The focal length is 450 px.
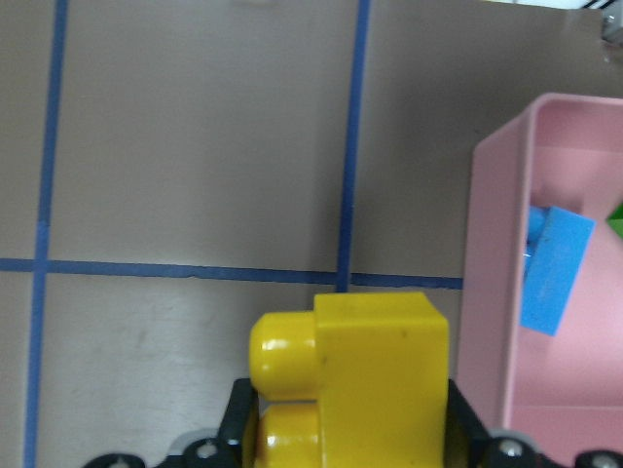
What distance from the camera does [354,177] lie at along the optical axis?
0.374m

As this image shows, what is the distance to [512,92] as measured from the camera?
0.382 meters

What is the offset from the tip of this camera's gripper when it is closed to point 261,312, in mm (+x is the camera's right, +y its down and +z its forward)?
(-56, 5, 210)

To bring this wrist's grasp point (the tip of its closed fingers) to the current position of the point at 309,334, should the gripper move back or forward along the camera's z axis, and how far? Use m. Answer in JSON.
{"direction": "back", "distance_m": 0.026}

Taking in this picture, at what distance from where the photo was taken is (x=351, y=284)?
37.4 cm

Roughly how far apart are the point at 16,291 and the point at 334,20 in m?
0.336

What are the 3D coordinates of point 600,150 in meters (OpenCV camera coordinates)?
(0.243, -0.072, 0.382)

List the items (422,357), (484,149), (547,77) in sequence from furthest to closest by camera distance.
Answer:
(547,77), (484,149), (422,357)

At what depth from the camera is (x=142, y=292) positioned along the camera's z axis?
1.194 ft

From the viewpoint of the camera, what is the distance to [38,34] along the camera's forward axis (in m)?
0.357

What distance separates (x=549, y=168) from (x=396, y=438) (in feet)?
1.073

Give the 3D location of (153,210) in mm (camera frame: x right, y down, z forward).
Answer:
(-129, -21, 364)

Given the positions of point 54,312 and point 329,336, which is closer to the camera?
point 329,336

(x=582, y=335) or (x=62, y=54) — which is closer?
(x=62, y=54)

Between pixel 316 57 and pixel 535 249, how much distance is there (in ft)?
0.759

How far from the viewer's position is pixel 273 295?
0.371 meters

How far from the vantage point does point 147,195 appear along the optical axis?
0.363m

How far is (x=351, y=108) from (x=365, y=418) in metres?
0.291

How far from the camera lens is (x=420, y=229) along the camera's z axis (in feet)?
1.240

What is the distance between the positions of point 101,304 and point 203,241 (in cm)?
9.6

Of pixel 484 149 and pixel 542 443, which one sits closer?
pixel 484 149

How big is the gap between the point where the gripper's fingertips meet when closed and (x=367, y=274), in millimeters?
219

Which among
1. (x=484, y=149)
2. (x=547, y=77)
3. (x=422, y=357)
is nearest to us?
(x=422, y=357)

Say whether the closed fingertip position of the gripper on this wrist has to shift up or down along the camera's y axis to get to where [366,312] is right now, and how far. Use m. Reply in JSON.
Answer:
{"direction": "up", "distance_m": 0.034}

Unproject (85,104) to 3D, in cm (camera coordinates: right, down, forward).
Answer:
(-18.3, -10.4, 36.0)

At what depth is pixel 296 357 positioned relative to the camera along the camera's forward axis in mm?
133

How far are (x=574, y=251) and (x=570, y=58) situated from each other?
0.551 feet
